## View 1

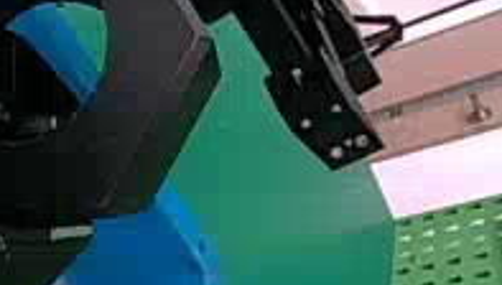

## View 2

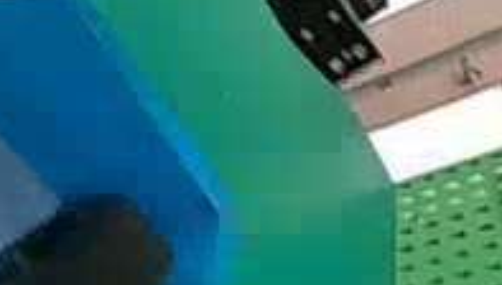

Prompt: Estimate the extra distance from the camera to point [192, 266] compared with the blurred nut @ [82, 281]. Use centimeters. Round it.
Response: 5 cm

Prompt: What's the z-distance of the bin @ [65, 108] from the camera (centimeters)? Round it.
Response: 33 cm

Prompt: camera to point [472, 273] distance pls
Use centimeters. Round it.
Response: 87 cm

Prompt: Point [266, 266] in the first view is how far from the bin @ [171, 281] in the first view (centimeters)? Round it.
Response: 30 cm

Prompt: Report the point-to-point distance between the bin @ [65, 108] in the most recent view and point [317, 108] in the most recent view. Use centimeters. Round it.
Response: 66 cm

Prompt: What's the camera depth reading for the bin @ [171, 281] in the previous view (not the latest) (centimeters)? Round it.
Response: 36 cm

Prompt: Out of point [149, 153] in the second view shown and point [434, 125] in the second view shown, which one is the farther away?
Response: point [434, 125] in the second view shown

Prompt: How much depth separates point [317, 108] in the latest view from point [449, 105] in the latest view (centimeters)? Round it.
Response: 59 cm

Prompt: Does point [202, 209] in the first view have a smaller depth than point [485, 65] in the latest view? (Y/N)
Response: Y

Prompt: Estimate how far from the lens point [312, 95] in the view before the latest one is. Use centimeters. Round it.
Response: 21 cm

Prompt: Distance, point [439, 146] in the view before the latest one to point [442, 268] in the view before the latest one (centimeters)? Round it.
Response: 64 cm

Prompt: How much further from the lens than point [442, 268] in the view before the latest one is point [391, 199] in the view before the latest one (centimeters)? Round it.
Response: 45 cm

